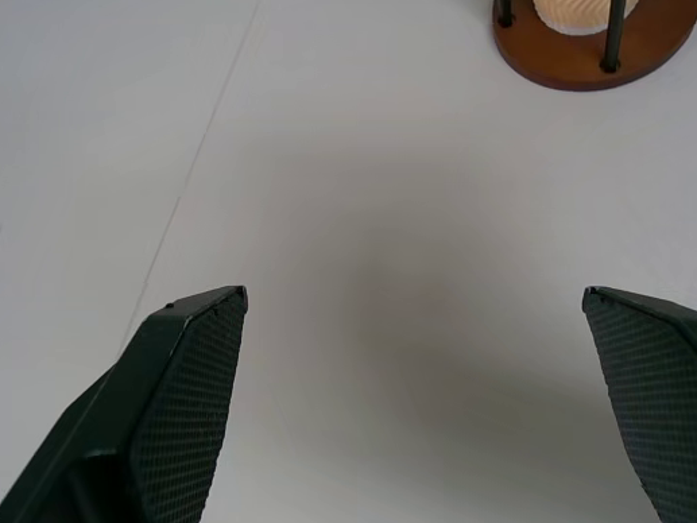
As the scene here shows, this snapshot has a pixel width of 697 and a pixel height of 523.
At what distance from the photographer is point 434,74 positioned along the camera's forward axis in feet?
1.021

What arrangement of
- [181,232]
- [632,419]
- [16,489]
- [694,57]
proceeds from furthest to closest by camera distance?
[181,232], [694,57], [632,419], [16,489]

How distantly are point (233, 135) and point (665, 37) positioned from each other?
0.252m

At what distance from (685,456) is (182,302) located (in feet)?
0.255

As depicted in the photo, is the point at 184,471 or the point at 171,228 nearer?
the point at 184,471

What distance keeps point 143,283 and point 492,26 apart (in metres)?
0.263

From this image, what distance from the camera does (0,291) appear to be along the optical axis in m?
0.382

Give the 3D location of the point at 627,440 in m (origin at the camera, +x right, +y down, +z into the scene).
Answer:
(0.047, 0.030, 0.087)

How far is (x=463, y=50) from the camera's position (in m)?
0.310

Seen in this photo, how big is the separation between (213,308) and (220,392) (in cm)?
1.4

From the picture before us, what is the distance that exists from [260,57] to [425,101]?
126 millimetres

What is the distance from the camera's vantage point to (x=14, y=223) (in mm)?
397

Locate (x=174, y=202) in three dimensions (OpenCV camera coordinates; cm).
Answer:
(-11.4, -3.8, 34.9)

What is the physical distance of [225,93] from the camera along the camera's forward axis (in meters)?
0.362

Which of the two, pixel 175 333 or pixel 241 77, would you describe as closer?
pixel 175 333

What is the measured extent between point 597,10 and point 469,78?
73mm

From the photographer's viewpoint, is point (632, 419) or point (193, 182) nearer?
point (632, 419)

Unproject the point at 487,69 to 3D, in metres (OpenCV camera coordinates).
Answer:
(0.079, -0.110, 0.302)

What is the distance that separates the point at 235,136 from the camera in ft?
1.144

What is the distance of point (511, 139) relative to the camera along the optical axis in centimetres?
28.4

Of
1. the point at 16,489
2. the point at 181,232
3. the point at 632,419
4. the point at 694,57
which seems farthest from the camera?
the point at 181,232

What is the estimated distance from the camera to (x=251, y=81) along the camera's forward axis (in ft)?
1.174

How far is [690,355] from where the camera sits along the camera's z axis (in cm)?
6.9
